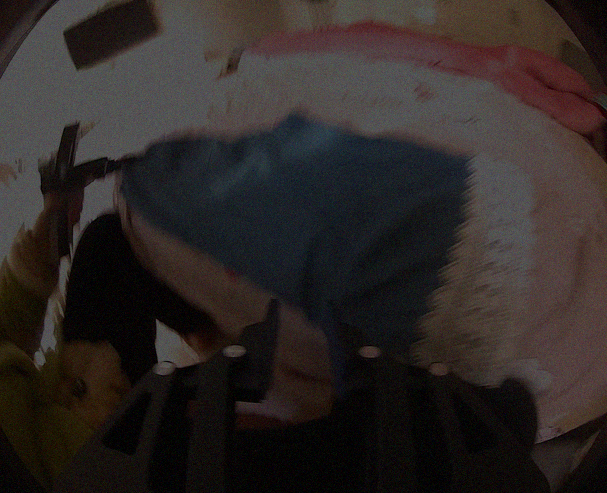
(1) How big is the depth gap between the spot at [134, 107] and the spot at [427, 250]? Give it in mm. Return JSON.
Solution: {"result_mm": 906}
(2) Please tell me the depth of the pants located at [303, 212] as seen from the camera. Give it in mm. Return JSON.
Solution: {"result_mm": 191}
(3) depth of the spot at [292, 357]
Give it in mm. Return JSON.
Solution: {"result_mm": 227}
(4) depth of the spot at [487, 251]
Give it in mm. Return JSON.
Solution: {"result_mm": 132}
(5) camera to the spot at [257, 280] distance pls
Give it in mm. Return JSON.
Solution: {"result_mm": 189}
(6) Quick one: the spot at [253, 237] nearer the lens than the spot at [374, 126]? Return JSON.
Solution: {"result": true}
